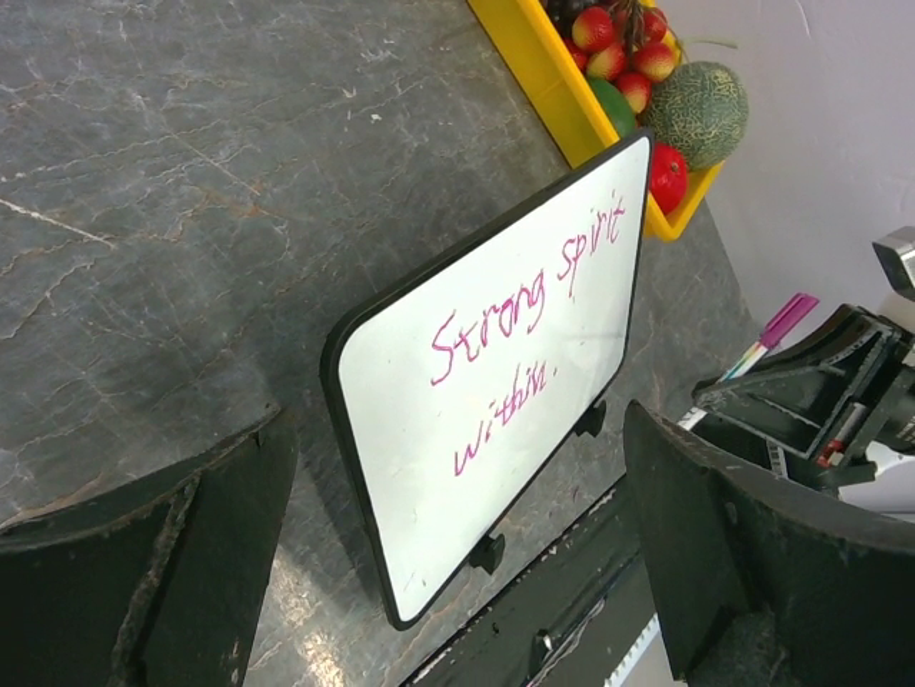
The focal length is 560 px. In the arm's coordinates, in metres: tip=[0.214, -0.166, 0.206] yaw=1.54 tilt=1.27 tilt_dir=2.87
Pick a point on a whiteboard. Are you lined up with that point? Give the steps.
Whiteboard: at (459, 378)
Going straight down, the gripper lands at: (236, 477)
Gap right in the picture ~ 0.071 m
Gap up in the picture ~ 0.043 m
Picture right, in the arm's axes = (cos(yaw), sin(yaw)) = (cos(1.54), sin(1.54)) = (0.031, 1.000)
Picture up, in the arm's axes = (-sin(yaw), cos(yaw)) = (-1.000, 0.031)
Move = gap right * picture right + gap up * picture up = 0.071 * (0.031, 1.000) + 0.043 * (-1.000, 0.031) = (-0.041, 0.072) m
New position = tip + move = (0.214, -0.166) + (-0.041, 0.072) = (0.173, -0.094) m
Distance to move = sqrt((-0.041)**2 + 0.072**2) = 0.083 m
Lined up (within 0.02 m)? 0.083 >= 0.02, so no
